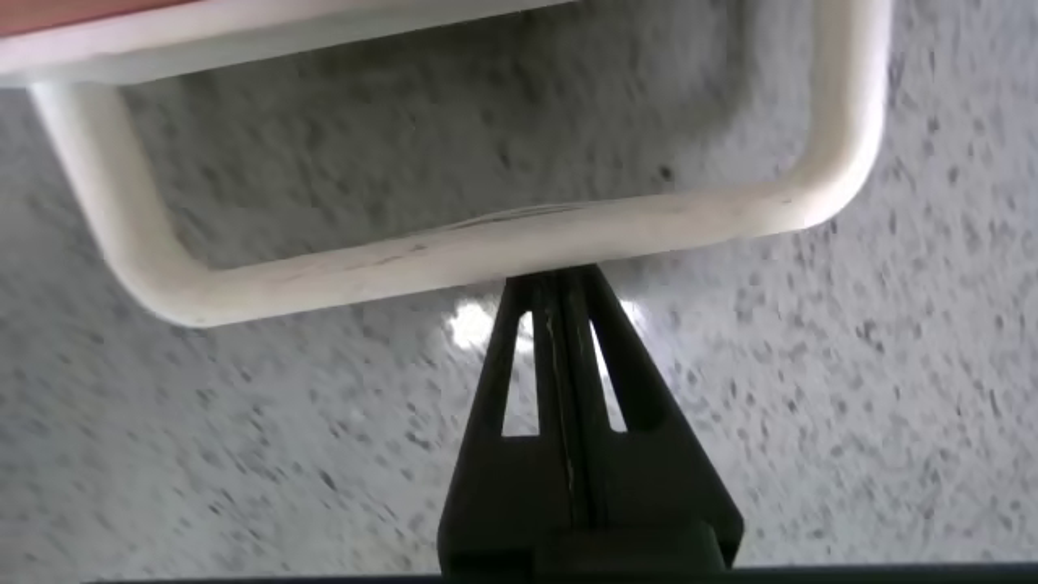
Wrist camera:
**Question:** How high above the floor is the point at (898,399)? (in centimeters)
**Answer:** Approximately 0.0 cm

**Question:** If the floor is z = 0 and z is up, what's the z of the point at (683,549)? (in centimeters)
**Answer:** Approximately 9.8 cm

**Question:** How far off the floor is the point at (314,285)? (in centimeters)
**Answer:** Approximately 4.1 cm

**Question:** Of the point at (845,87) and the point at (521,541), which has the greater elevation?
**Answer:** The point at (521,541)

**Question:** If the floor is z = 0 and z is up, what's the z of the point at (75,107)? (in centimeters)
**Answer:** Approximately 2.5 cm

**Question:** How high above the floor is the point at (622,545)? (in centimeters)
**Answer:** Approximately 9.8 cm

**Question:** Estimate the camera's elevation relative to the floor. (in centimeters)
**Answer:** Approximately 14.2 cm

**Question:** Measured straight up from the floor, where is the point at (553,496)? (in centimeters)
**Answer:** Approximately 8.7 cm

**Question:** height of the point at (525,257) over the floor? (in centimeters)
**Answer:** Approximately 4.5 cm

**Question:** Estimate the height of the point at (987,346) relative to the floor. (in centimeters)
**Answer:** Approximately 0.0 cm

